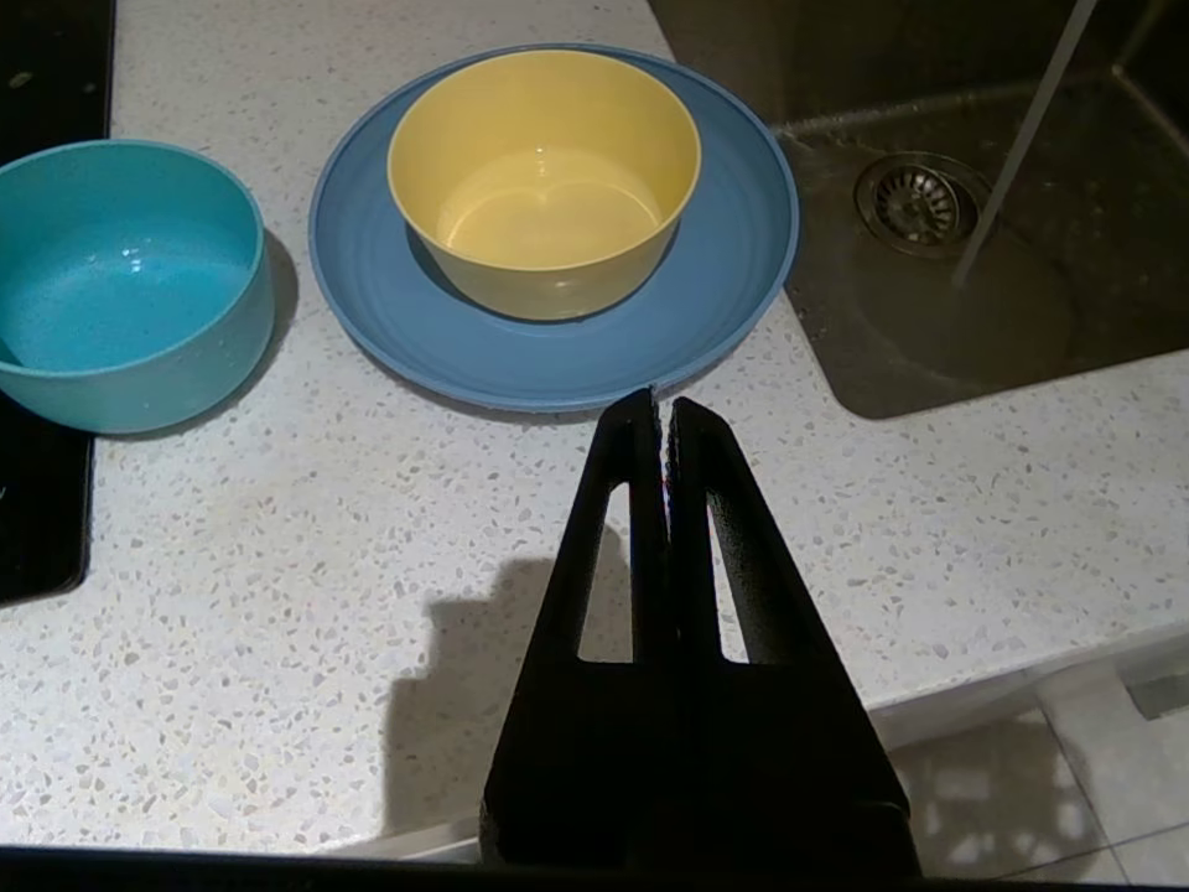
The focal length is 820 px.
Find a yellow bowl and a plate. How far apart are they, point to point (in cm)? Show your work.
Yellow bowl: pixel (544, 153), depth ~ 37.8 cm
Plate: pixel (494, 361), depth ~ 33.4 cm
Gap in the image plane ~ 10.4 cm
Depth gap = 37.8 - 33.4 = 4.4 cm
Straight-line distance = sqrt(gap in the image plane**2 + depth gap**2) = sqrt(10.4**2 + 4.4**2) = 11.3 cm
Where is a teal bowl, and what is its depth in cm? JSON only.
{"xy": [93, 280], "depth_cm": 34.4}
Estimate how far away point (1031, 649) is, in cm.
28.2
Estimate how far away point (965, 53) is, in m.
0.678
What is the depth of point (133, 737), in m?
0.267
